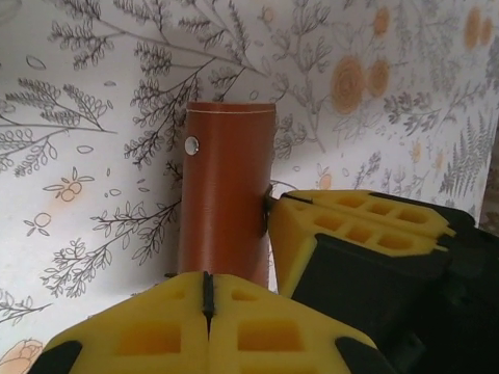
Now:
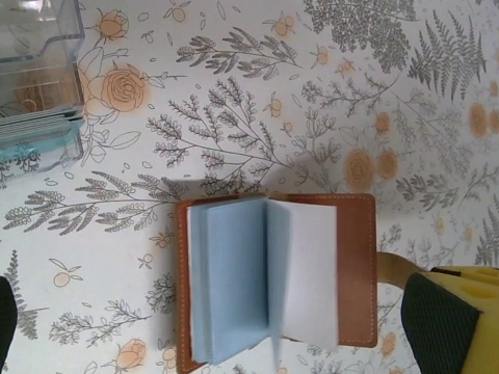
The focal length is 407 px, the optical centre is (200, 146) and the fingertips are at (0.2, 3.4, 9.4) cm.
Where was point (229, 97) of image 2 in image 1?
out of view
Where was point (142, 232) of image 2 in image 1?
[31, 178]
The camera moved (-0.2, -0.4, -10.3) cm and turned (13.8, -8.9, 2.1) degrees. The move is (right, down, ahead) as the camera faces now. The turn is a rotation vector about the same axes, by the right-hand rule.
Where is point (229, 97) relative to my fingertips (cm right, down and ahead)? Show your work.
Match in image 1: out of view, so can't triangulate
Depth ≈ 28.6 cm
Right of the camera = (x − centre x) × depth / focal length = (229 − 200) × 28.6 / 407 = 2.0 cm
Down from the camera = (y − centre y) × depth / focal length = (97 − 146) × 28.6 / 407 = -3.4 cm
From the fingertips = (right, down, depth) − fingertips = (2.0, -3.4, 28.6) − (0.2, 3.4, 9.4) = (1.8, -6.8, 19.2) cm
Between the fingers? no
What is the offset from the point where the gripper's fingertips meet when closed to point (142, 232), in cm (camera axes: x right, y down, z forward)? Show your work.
Match in image 1: (31, 178)
Lens distortion: small
With the camera's turn undone = (31, 178) rotated by (-13.8, 8.9, -2.1) degrees = (98, 282)
Shift in y = 282 − 232 = 50 px
Pixels from centre = 282 − 146 = 136 px
Depth = (focal length × move down − pixels from centre × move ahead) / shift = (407 × (-0.4) − 136 × (-10.3)) / 50 = (-162.8 − (-1400.8)) / 50 = 1238 / 50 = 24.8 cm
Right of the camera = (x − centre x) × depth / focal length = (142 − 200) × 24.8 / 407 = -3.5 cm
Down from the camera = (y − centre y) × depth / focal length = (232 − 146) × 24.8 / 407 = 5.2 cm
From the fingertips = (right, down, depth) − fingertips = (-3.5, 5.2, 24.8) − (0.2, 3.4, 9.4) = (-3.7, 1.8, 15.4) cm
Between the fingers? no
